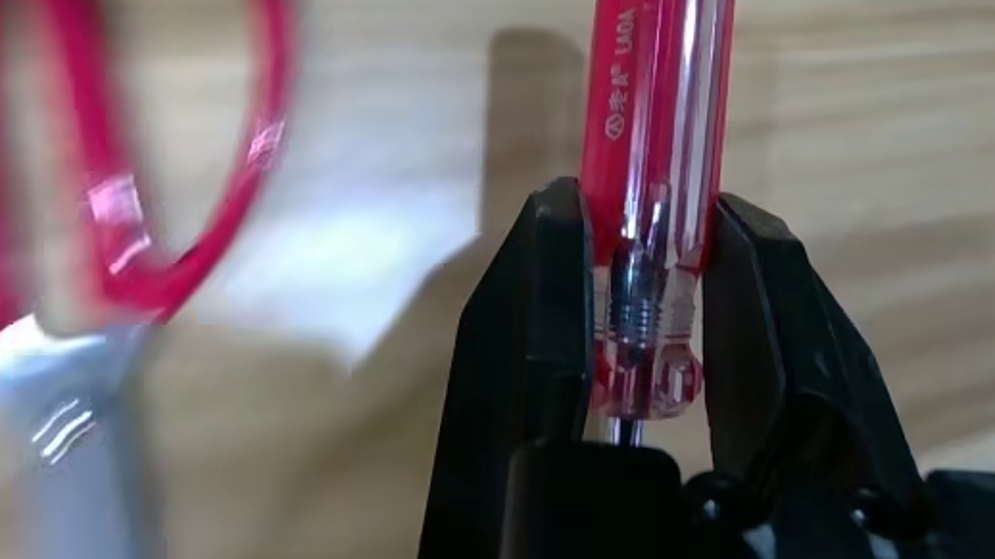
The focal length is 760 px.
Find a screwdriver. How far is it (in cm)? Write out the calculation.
Pixel: (655, 118)
Edges: (585, 143), (719, 155)
Size in pixels = sqrt((719 - 585)^2 + (155 - 143)^2) = 135 px
True size: about 2.0 cm
Depth = focal length * true size / size in pixels = 760 * 2.0 / 135 = 11.3 cm
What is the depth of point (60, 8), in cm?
13.8
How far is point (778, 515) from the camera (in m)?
0.062
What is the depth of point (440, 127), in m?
0.158
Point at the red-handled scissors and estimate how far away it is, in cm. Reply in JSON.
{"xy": [62, 383], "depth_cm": 12.6}
